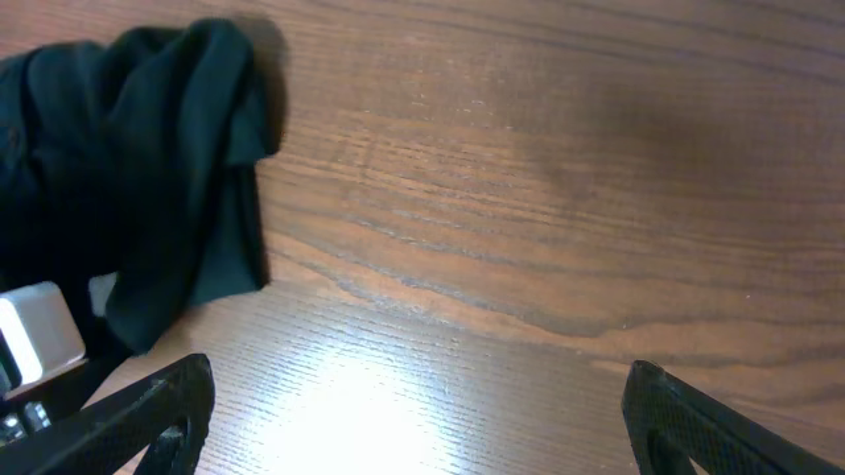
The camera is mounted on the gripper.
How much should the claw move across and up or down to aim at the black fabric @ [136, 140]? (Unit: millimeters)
Correction is 199 mm left and 8 mm up.
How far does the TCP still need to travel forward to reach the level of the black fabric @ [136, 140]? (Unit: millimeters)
Still 225 mm.
